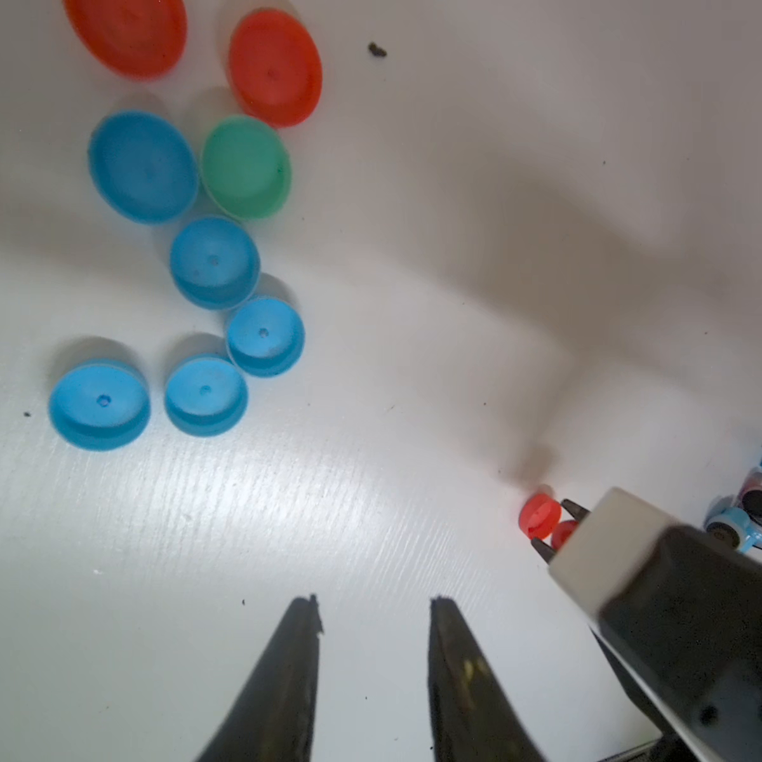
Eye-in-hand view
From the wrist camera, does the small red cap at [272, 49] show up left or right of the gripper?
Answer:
left
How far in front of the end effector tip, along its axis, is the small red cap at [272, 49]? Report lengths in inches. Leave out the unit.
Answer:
3.3
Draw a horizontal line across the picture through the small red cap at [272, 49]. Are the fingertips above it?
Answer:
no
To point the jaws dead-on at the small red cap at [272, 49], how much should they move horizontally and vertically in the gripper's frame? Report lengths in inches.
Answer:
1.1 left; 4.4 up
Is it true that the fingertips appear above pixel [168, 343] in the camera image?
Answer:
no
